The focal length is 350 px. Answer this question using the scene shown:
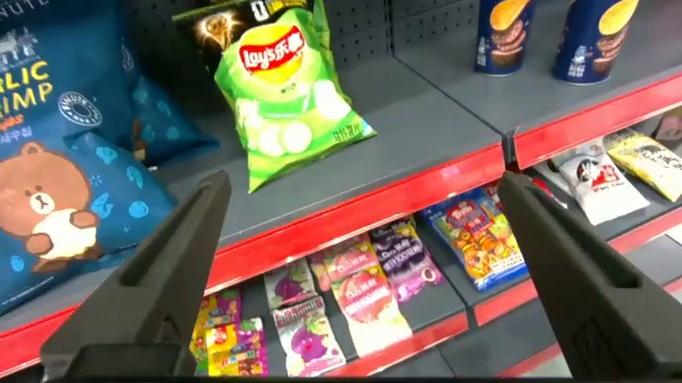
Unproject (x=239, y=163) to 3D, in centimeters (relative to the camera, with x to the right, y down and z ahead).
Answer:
(-13.2, -4.2, 46.5)

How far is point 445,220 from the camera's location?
2.676ft

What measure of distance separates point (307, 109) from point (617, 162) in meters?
0.91

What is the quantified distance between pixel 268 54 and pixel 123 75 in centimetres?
16.0

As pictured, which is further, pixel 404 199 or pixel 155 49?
pixel 155 49

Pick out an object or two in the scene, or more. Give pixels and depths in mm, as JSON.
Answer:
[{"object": "shelf", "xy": [426, 117], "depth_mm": 464}, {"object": "blue bear bag", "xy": [64, 202], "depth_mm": 322}, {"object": "green chip bag", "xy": [281, 96], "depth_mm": 395}]

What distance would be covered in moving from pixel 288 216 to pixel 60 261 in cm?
21.7

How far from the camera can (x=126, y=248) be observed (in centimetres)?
35.6

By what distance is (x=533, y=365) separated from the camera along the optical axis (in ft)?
3.31

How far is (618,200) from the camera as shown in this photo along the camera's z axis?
80.7 centimetres

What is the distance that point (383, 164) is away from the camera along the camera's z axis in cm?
40.6

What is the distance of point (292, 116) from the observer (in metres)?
0.40

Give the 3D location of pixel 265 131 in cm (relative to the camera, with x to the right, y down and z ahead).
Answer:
(-8.2, -7.2, 39.4)

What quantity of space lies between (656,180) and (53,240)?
3.764 ft

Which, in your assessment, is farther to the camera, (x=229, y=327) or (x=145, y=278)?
(x=229, y=327)

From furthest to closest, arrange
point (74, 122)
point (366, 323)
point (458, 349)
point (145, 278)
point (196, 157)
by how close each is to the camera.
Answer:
point (458, 349), point (366, 323), point (196, 157), point (74, 122), point (145, 278)

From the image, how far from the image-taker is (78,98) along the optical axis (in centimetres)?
33.6

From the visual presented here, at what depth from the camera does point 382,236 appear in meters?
0.83
